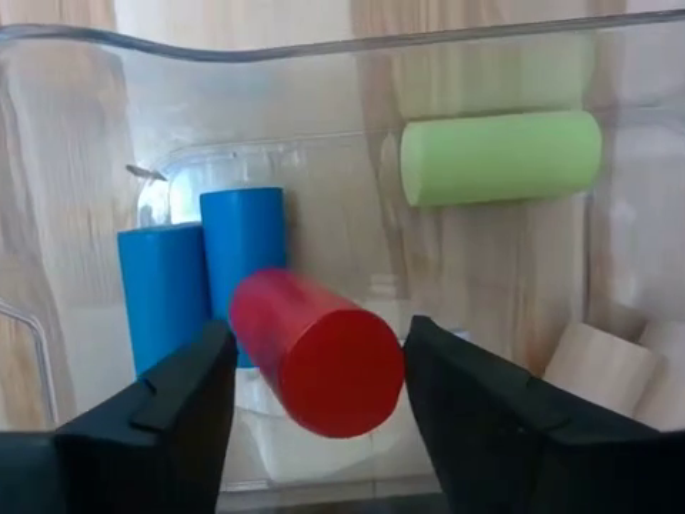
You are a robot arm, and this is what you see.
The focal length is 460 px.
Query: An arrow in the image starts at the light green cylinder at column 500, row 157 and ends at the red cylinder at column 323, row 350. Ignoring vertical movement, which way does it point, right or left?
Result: left
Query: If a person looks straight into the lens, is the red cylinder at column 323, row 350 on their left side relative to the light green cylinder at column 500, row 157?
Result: no
